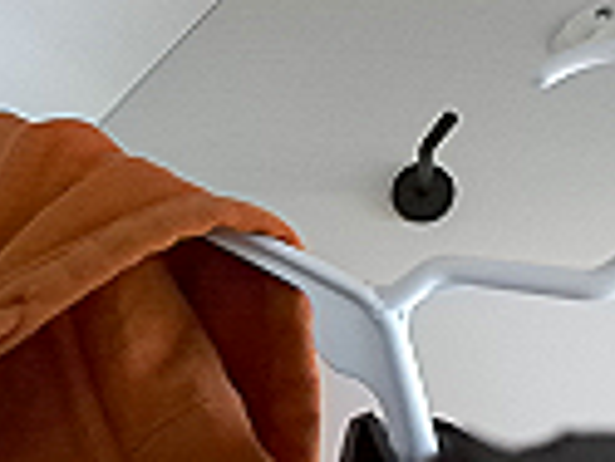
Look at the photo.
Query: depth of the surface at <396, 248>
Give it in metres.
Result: Roughly 0.301 metres.
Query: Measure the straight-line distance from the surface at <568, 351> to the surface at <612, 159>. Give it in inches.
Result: It's about 5.1 inches.
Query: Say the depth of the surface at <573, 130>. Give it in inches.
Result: It's about 11.8 inches away.
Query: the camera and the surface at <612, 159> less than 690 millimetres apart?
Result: Yes
